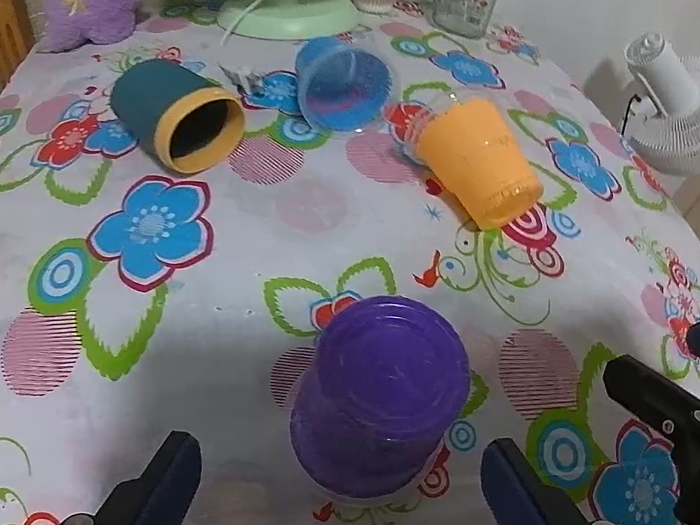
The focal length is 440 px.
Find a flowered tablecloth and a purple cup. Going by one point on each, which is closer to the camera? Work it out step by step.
Flowered tablecloth: at (65, 394), depth ≈ 19.6 cm
Purple cup: at (375, 401), depth ≈ 13.3 cm
Comparison: 13.3 < 19.6
Closer: purple cup
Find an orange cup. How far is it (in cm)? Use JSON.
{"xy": [478, 165], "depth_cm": 24.6}
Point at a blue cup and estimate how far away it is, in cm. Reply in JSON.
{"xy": [344, 84], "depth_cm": 32.9}
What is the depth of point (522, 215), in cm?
29.5
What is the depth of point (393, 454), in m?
0.139
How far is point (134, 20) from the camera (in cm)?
39.0
